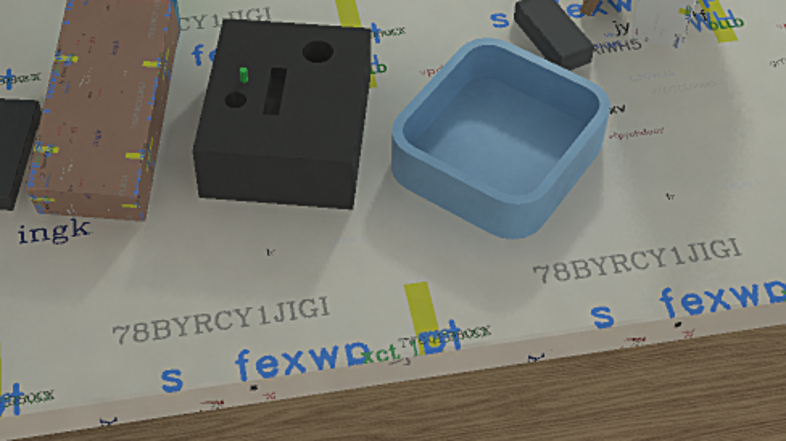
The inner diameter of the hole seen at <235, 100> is 1.4 cm.
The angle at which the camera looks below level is 52 deg.
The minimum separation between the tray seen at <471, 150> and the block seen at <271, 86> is 2.1 cm.
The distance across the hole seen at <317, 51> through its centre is 2.1 cm.
